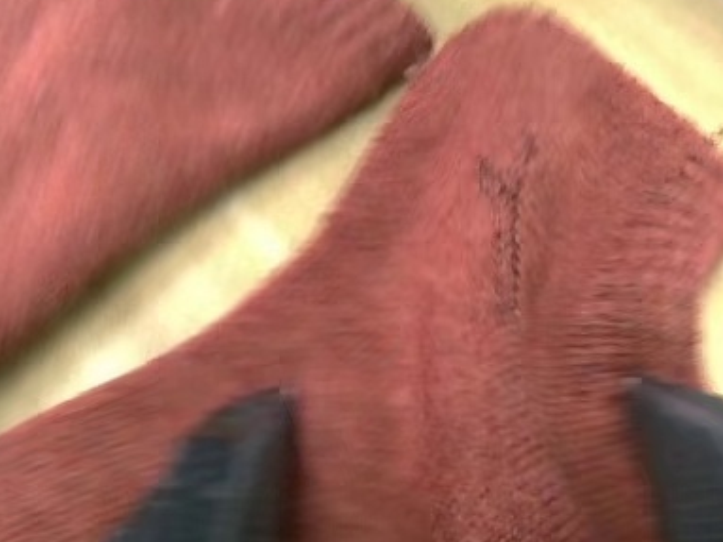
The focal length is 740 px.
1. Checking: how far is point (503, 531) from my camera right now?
It's 8.7 cm away.
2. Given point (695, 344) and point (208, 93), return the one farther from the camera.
Point (208, 93) is the more distant one.
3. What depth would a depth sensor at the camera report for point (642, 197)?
Around 10.6 cm.
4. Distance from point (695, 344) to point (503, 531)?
roughly 3.7 cm
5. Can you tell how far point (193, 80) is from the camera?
About 12.6 cm.
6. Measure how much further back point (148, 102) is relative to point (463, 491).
Just about 3.1 cm.
